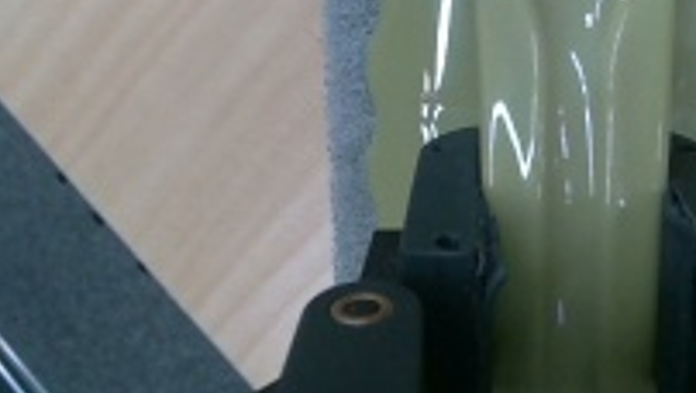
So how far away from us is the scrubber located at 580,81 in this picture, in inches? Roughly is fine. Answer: 3 inches.
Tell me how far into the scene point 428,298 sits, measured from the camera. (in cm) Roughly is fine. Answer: 8 centimetres.
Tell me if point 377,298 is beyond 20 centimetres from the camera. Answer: No.
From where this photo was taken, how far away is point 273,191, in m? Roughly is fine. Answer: 0.26 metres.
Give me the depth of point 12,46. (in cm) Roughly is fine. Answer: 32 centimetres.
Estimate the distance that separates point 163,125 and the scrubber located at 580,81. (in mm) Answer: 224 millimetres.
